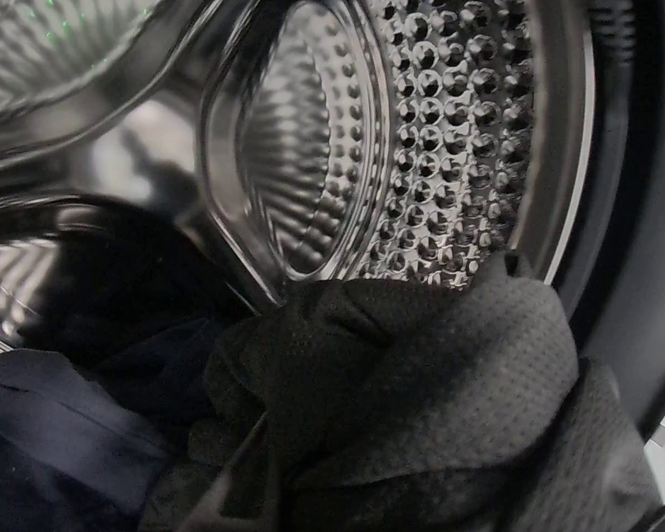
camera depth of the surface at (85,133): 13.9 centimeters
estimated depth of the surface at (138,464): 10.7 centimeters
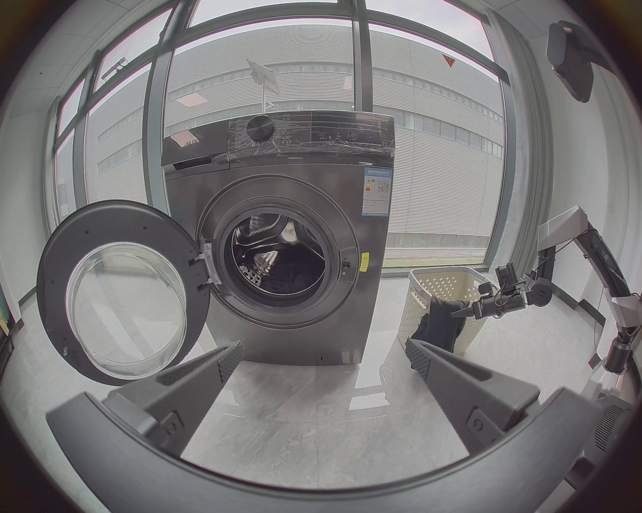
camera depth of the surface at (306,311): 51.4 centimeters
estimated depth of the surface at (269,156): 33.6 centimeters
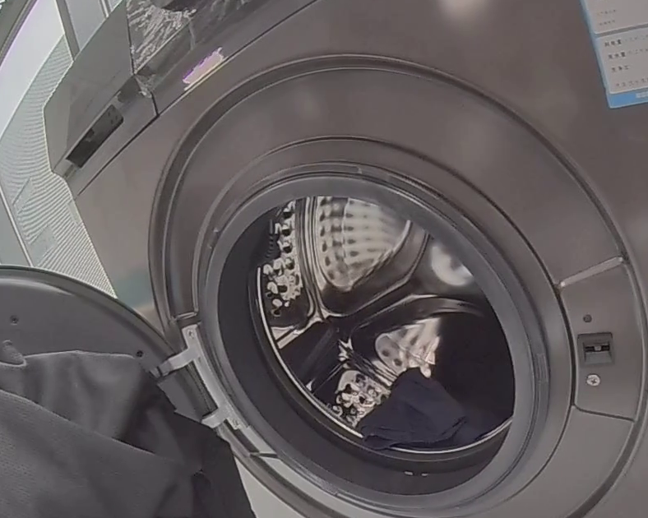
camera depth of the surface at (150,43): 33.1 centimeters
estimated depth of the surface at (395,19): 23.6 centimeters
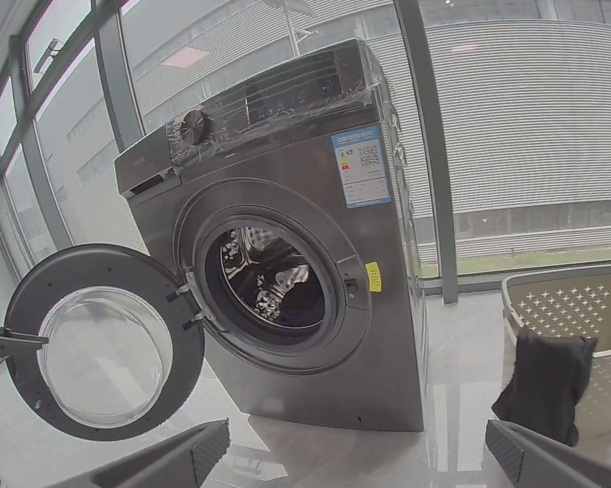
camera depth of the garment at pixel (545,381): 30.3 centimeters
estimated depth of the surface at (400,58): 88.3 centimeters
